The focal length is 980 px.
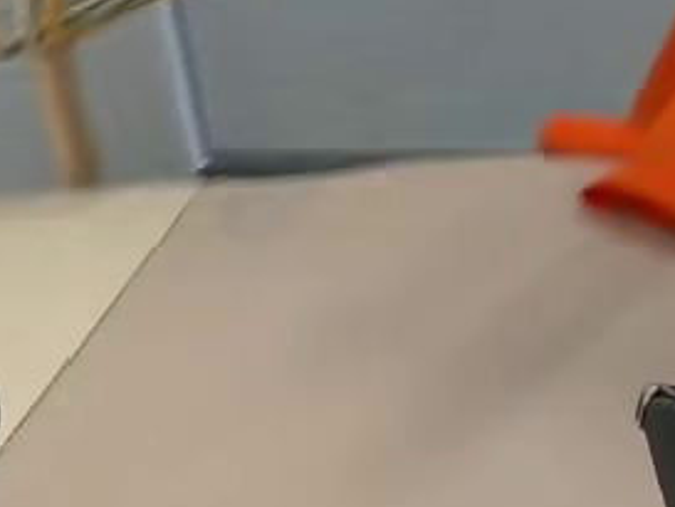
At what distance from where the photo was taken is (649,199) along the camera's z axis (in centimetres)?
53.9

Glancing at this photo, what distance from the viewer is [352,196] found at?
0.668 meters

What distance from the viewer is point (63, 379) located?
1.606 ft

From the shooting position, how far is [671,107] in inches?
23.99

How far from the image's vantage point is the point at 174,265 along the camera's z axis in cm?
60.4

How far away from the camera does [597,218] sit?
0.576 m

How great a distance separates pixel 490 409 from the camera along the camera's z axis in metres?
0.415
